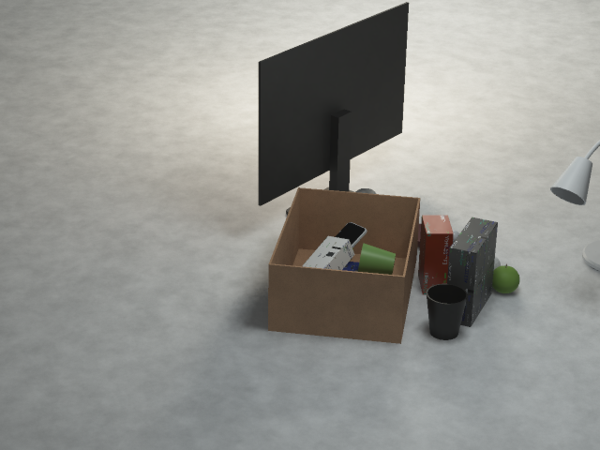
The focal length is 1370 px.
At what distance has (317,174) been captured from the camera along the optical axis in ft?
11.524

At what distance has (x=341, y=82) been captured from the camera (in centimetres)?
347.4

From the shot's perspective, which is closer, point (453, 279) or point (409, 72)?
point (453, 279)

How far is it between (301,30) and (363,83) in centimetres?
141.4

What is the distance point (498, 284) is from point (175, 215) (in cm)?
89.1

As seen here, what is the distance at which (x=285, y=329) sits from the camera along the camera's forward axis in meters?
3.066

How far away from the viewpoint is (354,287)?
2.988 m

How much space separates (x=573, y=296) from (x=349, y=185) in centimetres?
68.9

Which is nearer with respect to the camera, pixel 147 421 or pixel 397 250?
pixel 147 421

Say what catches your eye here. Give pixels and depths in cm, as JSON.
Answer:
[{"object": "cup", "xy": [376, 261], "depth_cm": 311.7}]

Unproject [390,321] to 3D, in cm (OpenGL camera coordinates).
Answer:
(19.9, -21.2, -301.2)

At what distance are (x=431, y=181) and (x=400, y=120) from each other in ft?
0.631

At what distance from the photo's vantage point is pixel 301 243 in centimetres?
341.3

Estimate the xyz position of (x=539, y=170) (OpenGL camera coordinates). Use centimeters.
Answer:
(67.8, 15.5, -387.1)

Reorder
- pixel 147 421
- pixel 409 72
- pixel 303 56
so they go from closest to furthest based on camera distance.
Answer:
pixel 147 421 < pixel 303 56 < pixel 409 72

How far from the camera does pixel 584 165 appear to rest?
3023mm

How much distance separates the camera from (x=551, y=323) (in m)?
3.120

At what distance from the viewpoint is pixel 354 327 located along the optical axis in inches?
119.46
